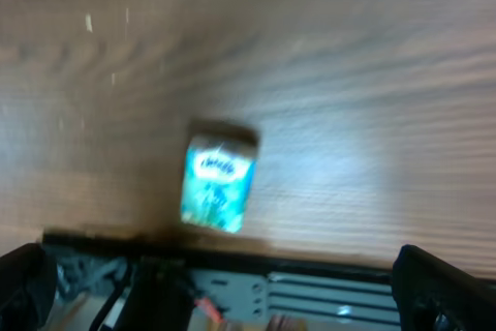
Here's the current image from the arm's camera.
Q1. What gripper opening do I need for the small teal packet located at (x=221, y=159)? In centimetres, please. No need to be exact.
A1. roughly 5 centimetres

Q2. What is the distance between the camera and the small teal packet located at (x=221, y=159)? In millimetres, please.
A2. 244 millimetres or so.

